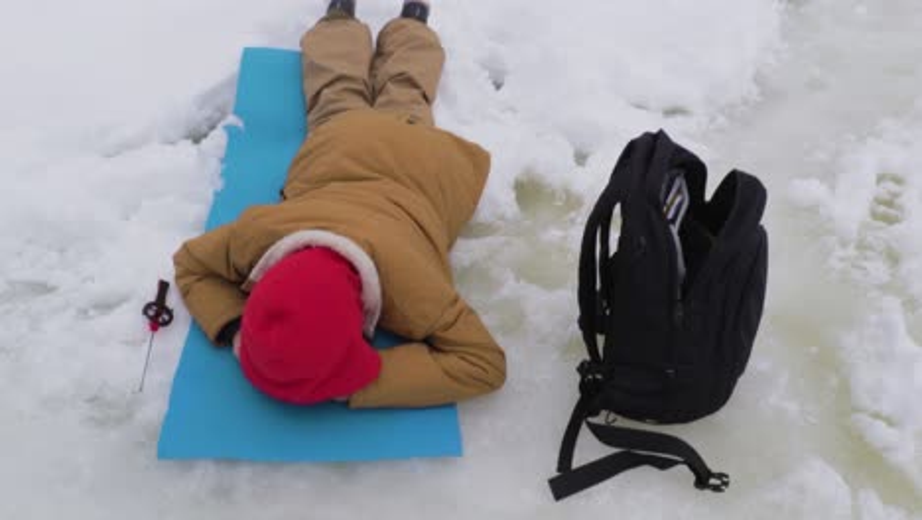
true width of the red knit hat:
25 cm
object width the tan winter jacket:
57 cm
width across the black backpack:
31 cm
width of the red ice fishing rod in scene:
5 cm
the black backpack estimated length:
56 cm
